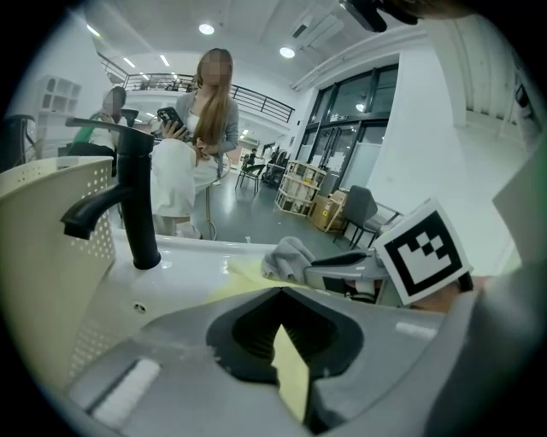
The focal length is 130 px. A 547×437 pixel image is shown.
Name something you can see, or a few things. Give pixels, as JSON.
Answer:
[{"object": "yellow towel", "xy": [291, 375]}]

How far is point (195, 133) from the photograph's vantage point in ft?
1.833

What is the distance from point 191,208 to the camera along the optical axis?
54.3cm

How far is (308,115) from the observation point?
388.8cm

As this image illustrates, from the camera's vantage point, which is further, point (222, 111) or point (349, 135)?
point (349, 135)

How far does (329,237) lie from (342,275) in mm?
1863

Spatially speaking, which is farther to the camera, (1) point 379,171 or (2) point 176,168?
(1) point 379,171

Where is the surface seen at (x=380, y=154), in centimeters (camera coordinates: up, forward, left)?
(117.5, 171.7, -176.3)

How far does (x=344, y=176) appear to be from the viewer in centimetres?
279.8

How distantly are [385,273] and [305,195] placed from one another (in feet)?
7.296

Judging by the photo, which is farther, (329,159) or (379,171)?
(329,159)

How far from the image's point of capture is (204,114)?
0.526 meters

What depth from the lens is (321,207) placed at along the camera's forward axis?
2.045 m

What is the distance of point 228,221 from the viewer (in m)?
1.368

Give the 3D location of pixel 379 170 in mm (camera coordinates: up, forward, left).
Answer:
(894, 1761, -1702)

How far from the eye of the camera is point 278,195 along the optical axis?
2.524 metres

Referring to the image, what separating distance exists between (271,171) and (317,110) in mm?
2871

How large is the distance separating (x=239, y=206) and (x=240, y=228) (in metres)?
0.624
